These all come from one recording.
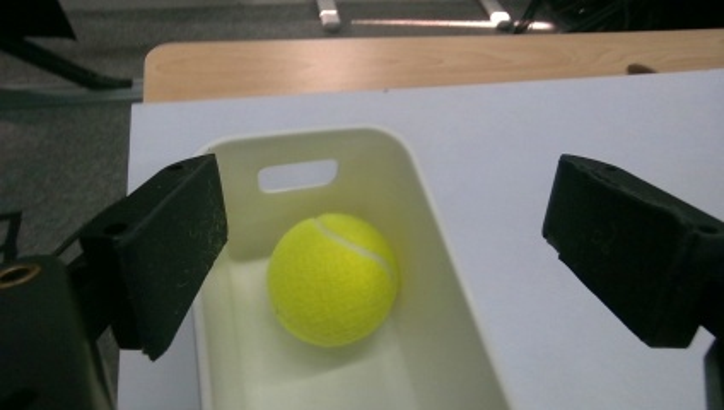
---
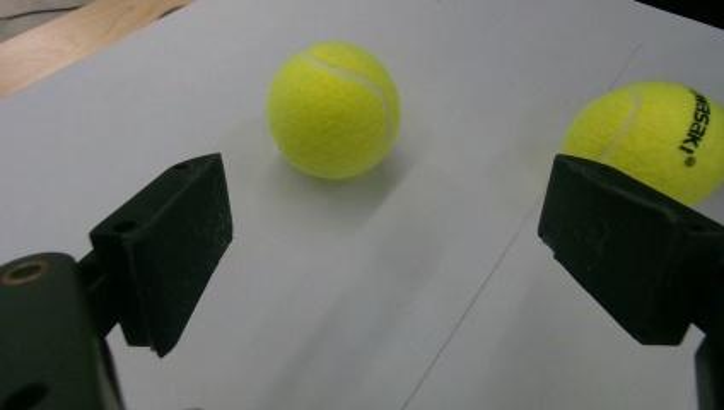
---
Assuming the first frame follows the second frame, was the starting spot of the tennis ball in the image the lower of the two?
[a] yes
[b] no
b
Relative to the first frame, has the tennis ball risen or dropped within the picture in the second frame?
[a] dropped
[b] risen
b
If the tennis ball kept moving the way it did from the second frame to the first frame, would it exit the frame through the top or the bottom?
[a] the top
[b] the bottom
b
